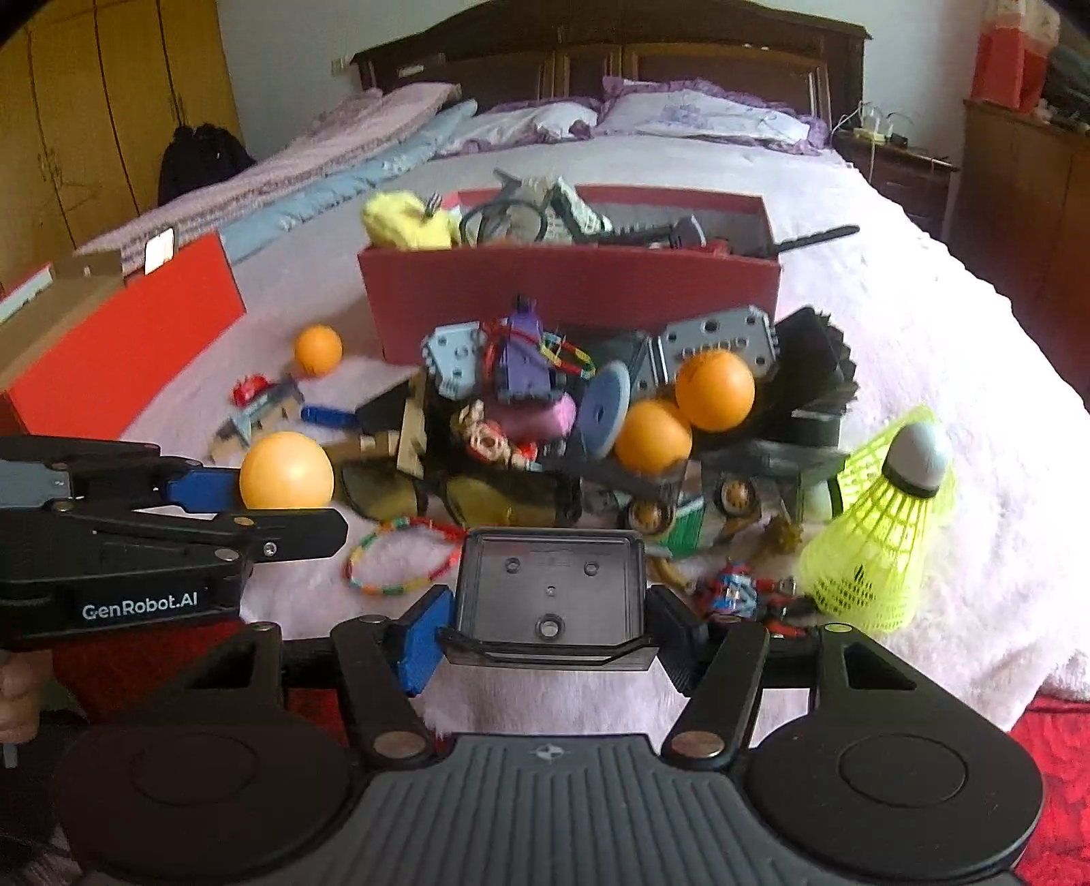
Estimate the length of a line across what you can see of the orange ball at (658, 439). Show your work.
True size ≈ 3.6 cm
Opposite edges: (623, 425), (691, 452)
Size in pixels = √((691 − 623)² + (452 − 425)²) = 73 px
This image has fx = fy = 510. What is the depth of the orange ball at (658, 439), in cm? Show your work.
Distance from the camera = focal length × true size ÷ size in pixels = 510 × 3.6 ÷ 73 = 25.2 cm
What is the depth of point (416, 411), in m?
0.268
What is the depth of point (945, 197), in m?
1.120
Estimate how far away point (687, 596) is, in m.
0.205
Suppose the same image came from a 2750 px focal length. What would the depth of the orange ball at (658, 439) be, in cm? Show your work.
Distance from the camera = focal length × true size ÷ size in pixels = 2750 × 3.6 ÷ 73 = 135.6 cm
